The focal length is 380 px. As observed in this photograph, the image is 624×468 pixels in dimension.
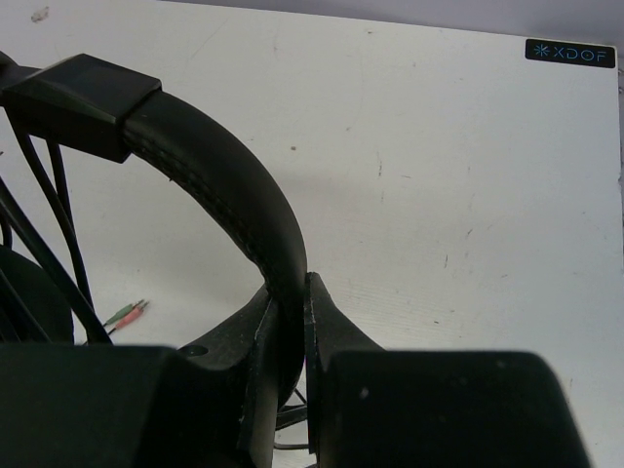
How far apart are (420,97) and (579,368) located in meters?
0.357

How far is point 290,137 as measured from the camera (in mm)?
489

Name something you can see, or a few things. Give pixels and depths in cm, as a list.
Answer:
- arched headband (225, 186): 9.0 cm

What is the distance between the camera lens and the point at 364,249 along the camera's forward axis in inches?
17.27

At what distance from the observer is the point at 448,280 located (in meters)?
0.421

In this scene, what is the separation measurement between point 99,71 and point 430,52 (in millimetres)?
518

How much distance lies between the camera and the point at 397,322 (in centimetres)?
41.2

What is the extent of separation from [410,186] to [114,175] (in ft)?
1.237

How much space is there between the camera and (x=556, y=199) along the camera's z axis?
43.8 centimetres

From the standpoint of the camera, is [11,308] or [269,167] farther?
[269,167]

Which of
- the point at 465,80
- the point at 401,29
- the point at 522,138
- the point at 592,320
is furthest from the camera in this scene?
the point at 401,29

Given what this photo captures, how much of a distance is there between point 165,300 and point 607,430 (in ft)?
1.559

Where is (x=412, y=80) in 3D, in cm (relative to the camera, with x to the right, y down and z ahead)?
(13.3, -21.0, 50.0)

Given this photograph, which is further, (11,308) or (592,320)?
(592,320)

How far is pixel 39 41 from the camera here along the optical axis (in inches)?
22.52

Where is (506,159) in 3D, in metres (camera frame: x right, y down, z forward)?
(0.234, -0.097, 0.457)

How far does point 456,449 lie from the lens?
3.1 cm

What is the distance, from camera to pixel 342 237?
445 millimetres
